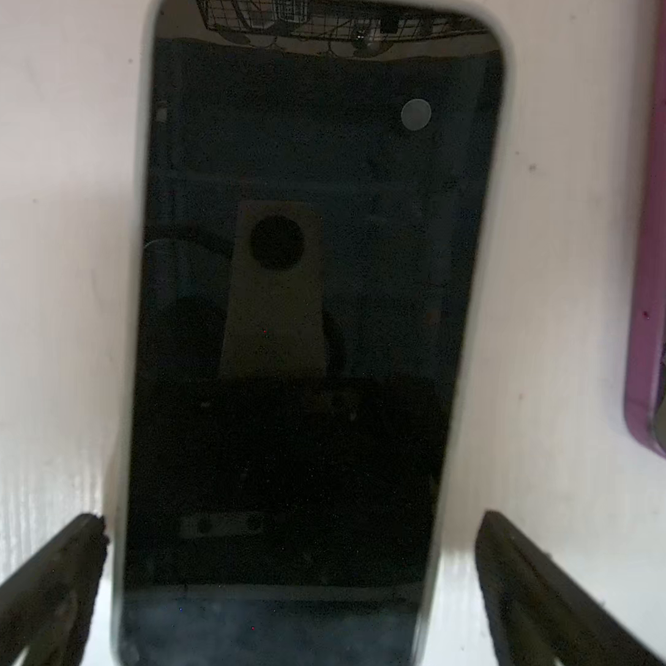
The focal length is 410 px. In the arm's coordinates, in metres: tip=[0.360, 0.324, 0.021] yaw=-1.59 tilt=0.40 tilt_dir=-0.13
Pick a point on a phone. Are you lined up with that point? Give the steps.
Phone: at (325, 109)
Spot straight below the gripper: (285, 535)
Offset right in the image ≈ 0.008 m
Offset up in the image ≈ 0.088 m
Image right, in the arm's axes = (cos(yaw), sin(yaw)) = (cos(-1.59), sin(-1.59)) = (-0.019, -1.000)
Image up, in the arm's axes = (-sin(yaw), cos(yaw)) = (1.000, -0.019)
Move = offset right × image right + offset up × image up = 0.008 × (-0.019, -1.000) + 0.088 × (1.000, -0.019) = (0.088, -0.010) m
Target = tip + move = (0.360, 0.324) + (0.088, -0.010) = (0.448, 0.314) m
Distance to move = √(0.088² + (-0.010)²) = 0.089 m
Lined up (within 0.02 m)? 0.089 ≥ 0.02, so no
